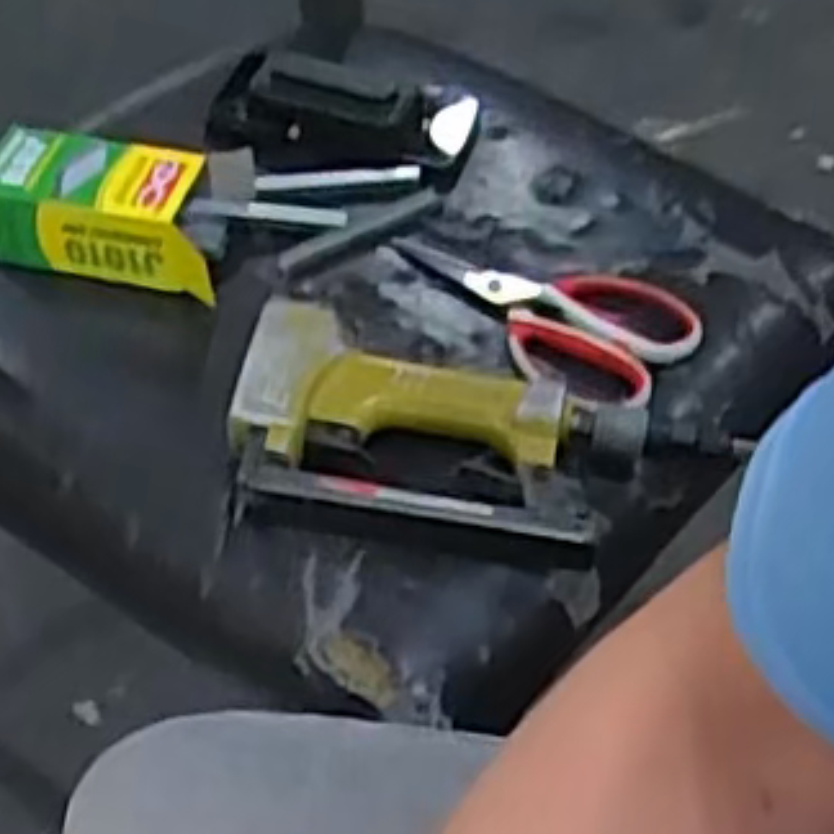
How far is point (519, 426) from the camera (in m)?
0.758
